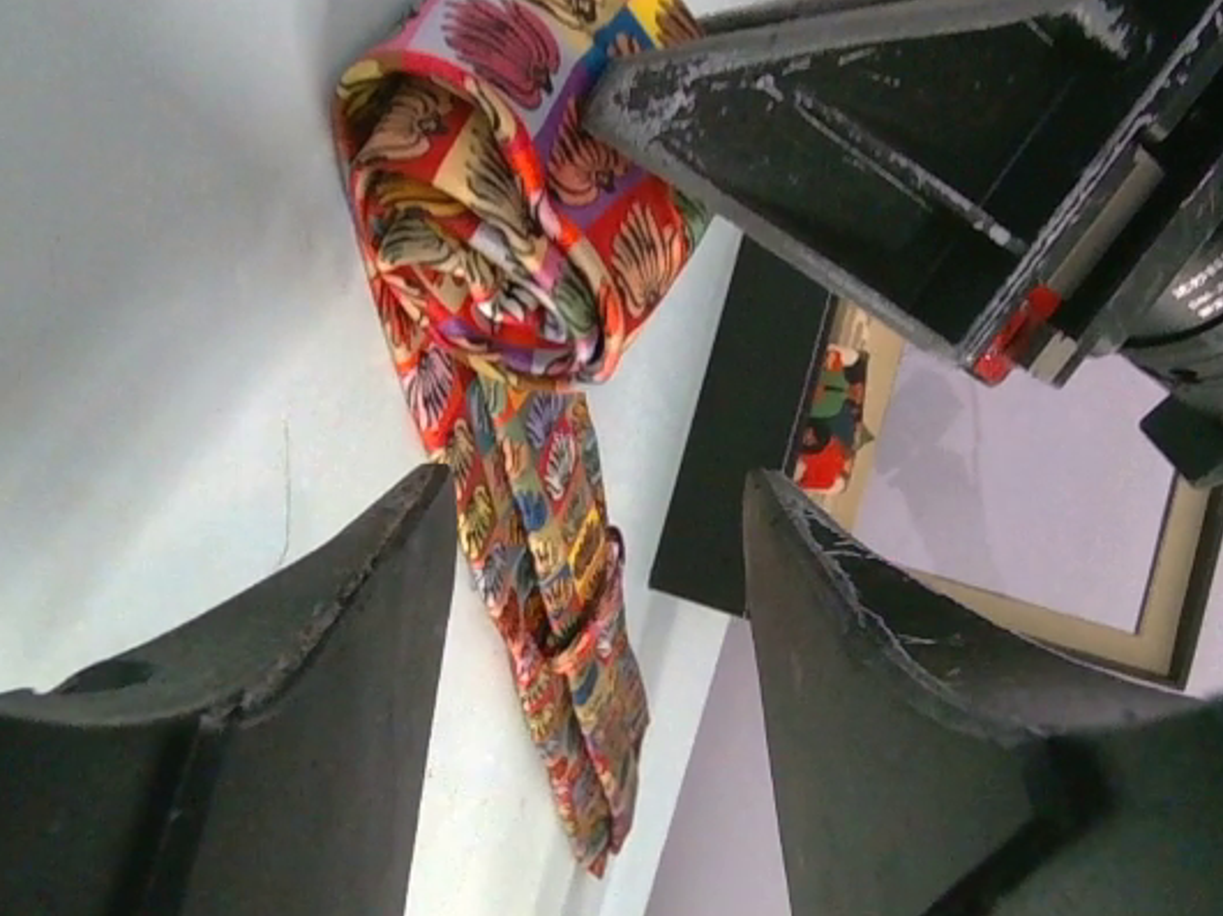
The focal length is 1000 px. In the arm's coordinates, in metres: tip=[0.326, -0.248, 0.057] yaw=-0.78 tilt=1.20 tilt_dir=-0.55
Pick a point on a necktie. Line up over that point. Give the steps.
Necktie: pixel (527, 238)
Where the gripper would land: (305, 409)
Error right in the picture ≈ 0.019 m
Error up in the picture ≈ 0.029 m
Picture right, in the arm's axes = (cos(yaw), sin(yaw)) = (cos(-0.78), sin(-0.78)) = (0.711, -0.703)
Picture up, in the arm's axes = (-sin(yaw), cos(yaw)) = (0.703, 0.711)
Move = error right × picture right + error up × picture up = 0.019 × (0.711, -0.703) + 0.029 × (0.703, 0.711) = (0.034, 0.007) m
Goal = tip + move = (0.326, -0.248) + (0.034, 0.007) = (0.360, -0.241) m
Length of the move = √(0.034² + 0.007²) = 0.035 m
Lined up before moving (within 0.02 m)? 0.035 ≥ 0.02, so no
